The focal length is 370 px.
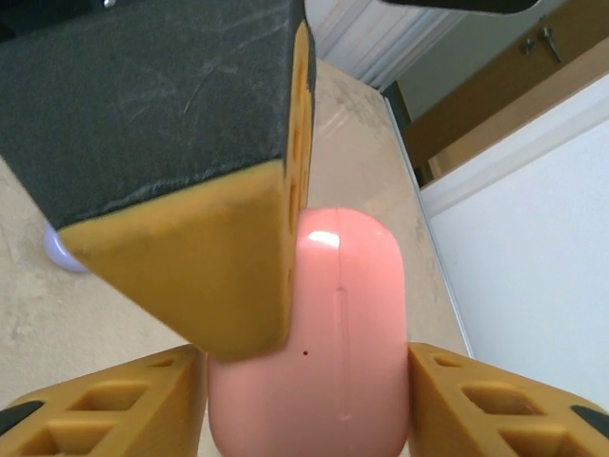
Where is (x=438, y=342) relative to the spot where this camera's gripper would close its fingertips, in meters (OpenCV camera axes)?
(0.180, 0.121, 0.413)

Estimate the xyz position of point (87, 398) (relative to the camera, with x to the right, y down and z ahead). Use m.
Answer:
(-0.041, 0.032, 0.068)

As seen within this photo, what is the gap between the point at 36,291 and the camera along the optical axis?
0.257 metres

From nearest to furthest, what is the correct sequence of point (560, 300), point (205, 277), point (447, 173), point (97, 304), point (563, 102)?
point (205, 277), point (97, 304), point (560, 300), point (563, 102), point (447, 173)

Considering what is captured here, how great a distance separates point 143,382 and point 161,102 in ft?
0.171

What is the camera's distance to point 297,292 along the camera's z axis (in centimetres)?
7.8

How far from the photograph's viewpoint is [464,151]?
2.303 ft

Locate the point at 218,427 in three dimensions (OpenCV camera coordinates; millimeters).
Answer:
(-18, 42, 78)

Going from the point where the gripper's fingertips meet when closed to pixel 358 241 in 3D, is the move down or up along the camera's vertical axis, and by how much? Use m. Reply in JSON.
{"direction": "up", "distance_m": 0.033}

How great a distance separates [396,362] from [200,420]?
49 mm

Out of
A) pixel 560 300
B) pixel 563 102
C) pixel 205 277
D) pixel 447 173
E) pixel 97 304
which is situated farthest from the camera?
pixel 447 173

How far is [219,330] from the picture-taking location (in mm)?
69

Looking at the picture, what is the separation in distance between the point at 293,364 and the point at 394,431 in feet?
0.088

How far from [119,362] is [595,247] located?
60.0 cm

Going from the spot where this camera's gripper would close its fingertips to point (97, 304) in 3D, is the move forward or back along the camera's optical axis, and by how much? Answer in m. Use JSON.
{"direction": "forward", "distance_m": 0.183}

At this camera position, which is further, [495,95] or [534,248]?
[495,95]

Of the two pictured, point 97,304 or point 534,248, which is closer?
point 97,304

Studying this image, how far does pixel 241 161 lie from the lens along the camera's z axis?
0.053m

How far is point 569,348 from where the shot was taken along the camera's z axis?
52.2cm

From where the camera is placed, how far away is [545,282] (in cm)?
56.0

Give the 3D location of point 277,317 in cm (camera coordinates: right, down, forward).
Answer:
(-0.5, 1.7, 6.9)

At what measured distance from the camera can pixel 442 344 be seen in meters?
0.511

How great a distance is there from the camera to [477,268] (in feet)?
2.138

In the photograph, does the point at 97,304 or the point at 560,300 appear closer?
the point at 97,304

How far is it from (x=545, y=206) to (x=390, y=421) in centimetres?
61.9

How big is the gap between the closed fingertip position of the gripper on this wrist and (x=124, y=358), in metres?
0.231
